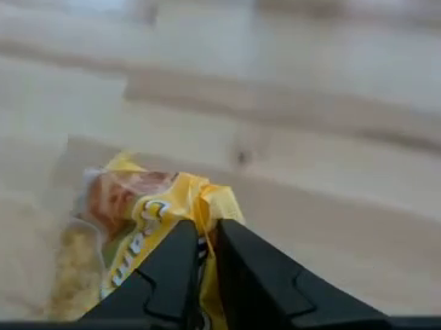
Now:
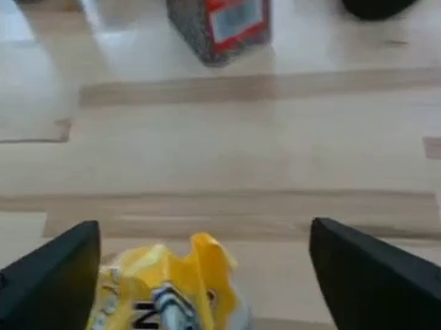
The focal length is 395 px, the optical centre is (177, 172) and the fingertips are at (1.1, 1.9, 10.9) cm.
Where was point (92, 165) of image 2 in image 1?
[172, 47]
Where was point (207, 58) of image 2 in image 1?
out of view
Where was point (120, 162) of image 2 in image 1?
[198, 50]
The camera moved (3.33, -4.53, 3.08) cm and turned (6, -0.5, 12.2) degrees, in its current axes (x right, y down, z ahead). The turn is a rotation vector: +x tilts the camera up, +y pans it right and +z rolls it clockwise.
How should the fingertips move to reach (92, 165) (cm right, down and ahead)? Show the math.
In image 1: (172, 47)
Lens distortion: small
Without the rotation = (172, 47) rotated by (-6, 0.5, -12.2) degrees = (154, 94)
Disparity in y = 94 - 165 = -71 px
Pixels from centre = 94 - 172 = -78 px
Depth = (focal length * move down - pixels from centre * move ahead) / disparity = (395 * (-4.53) - (-78) * 3.08) / (-71) = (-1789.35 - (-240.24)) / (-71) = -1549.11 / (-71) = 21.8 cm
Right of the camera = (x - centre x) * depth / focal length = (92 - 177) * 21.8 / 395 = -4.7 cm
Down from the camera = (y - centre y) * depth / focal length = (165 - 172) * 21.8 / 395 = -0.4 cm
Offset = (right, down, depth) - fingertips = (-4.7, -0.4, 21.8) - (1.1, 1.9, 10.9) = (-5.8, -2.3, 10.9) cm
Would the fingertips close on that exact spot? no
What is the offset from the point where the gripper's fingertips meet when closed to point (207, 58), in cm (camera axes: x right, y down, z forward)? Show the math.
In image 1: out of view, so can't triangulate
Depth by eye ~ 22.5 cm
Right of the camera = (x - centre x) * depth / focal length = (207 - 177) * 22.5 / 395 = 1.7 cm
Down from the camera = (y - centre y) * depth / focal length = (58 - 172) * 22.5 / 395 = -6.5 cm
Offset = (right, down, depth) - fingertips = (1.7, -6.5, 22.5) - (1.1, 1.9, 10.9) = (0.6, -8.4, 11.6) cm
Would the fingertips close on that exact spot? no
